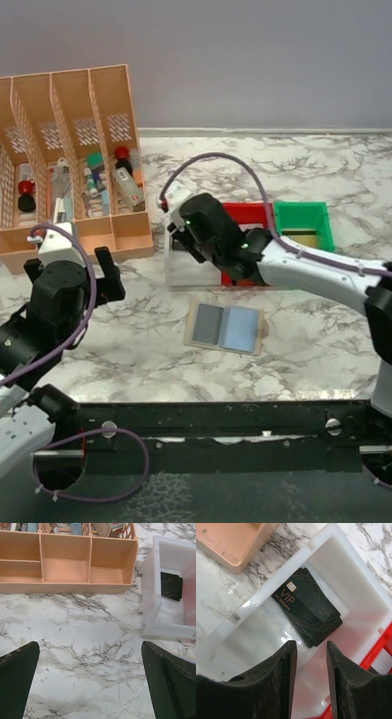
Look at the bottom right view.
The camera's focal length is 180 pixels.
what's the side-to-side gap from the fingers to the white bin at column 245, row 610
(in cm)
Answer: left by 5.1 cm
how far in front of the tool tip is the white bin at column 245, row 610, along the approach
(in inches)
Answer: 0.5 in
